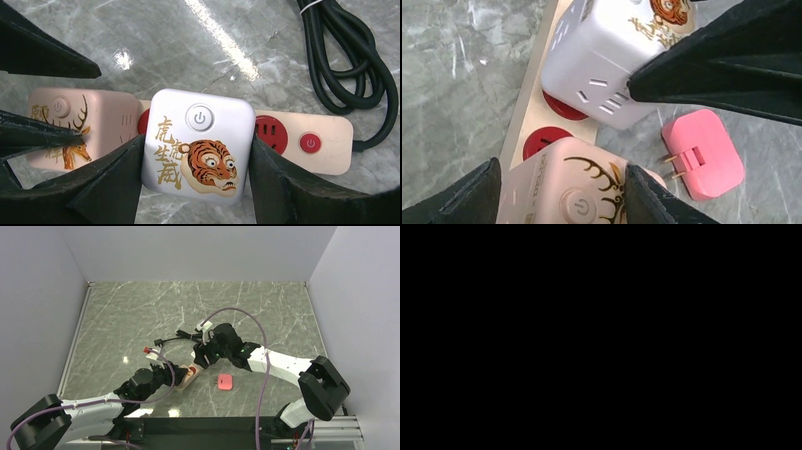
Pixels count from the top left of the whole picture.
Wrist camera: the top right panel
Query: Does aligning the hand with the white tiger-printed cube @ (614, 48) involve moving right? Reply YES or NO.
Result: YES
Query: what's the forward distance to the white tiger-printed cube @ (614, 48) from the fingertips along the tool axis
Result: around 45 millimeters
